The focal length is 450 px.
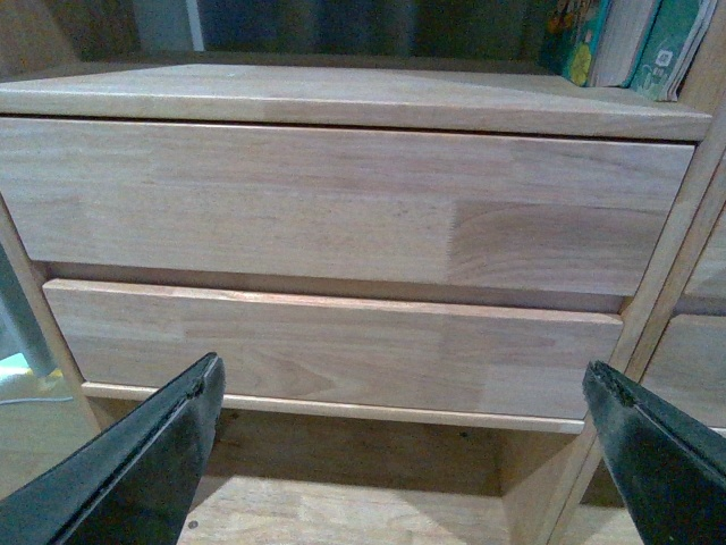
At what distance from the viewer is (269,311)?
0.430 m

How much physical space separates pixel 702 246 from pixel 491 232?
170 millimetres

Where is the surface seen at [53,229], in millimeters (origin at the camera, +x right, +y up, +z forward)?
(-279, 44, 405)

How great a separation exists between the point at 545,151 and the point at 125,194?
0.337 metres

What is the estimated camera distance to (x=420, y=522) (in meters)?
0.731

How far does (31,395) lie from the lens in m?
1.029

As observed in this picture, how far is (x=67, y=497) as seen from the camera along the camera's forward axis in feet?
0.197

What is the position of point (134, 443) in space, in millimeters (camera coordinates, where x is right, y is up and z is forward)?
(-36, -26, 70)

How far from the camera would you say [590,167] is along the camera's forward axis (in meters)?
0.333

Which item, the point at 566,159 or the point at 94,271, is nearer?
the point at 566,159

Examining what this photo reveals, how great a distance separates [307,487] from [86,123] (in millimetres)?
659

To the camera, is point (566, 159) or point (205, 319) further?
point (205, 319)

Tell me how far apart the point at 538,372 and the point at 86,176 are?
446mm

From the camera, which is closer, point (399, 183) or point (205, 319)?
point (399, 183)

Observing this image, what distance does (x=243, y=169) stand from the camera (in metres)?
0.356

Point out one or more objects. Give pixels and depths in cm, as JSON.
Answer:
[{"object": "floor", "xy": [342, 512], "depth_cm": 74.3}]

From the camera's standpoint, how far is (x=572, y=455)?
51.5cm

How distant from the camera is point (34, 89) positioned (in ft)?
1.145
